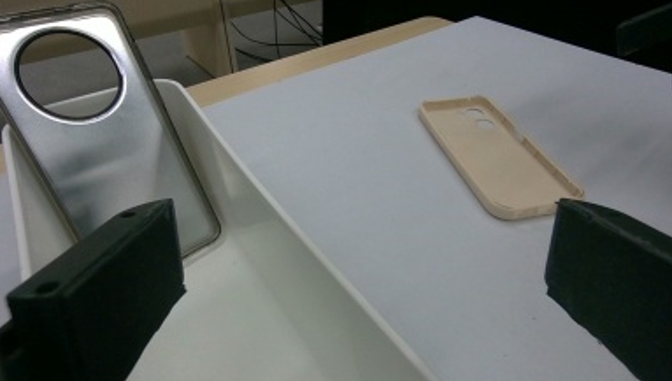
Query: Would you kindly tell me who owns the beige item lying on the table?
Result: I'm sorry, but the photo can't show who owns it.
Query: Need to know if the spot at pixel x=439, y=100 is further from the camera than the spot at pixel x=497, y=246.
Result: yes
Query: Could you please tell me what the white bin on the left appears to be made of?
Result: Probably plastic
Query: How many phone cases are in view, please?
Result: Two phone cases
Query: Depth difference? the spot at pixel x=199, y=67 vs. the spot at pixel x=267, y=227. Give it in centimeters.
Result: 179.7 cm
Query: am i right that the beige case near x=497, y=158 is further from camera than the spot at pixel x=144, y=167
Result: yes
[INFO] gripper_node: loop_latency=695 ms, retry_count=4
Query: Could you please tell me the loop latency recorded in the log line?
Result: The recorded loop latency is 695 ms.
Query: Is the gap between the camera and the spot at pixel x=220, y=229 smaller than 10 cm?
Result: no
